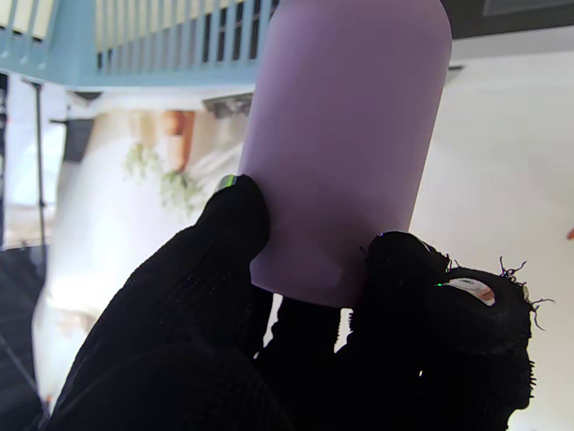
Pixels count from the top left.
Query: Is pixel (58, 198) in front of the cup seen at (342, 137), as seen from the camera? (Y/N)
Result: N.
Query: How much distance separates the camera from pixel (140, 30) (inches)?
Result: Roughly 15.0in.
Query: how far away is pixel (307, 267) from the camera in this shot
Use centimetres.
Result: Roughly 11.4cm.
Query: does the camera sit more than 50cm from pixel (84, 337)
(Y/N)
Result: Y.
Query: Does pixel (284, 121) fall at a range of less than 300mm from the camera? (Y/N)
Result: Y.
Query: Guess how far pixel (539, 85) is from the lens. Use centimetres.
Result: Roughly 33.7cm.
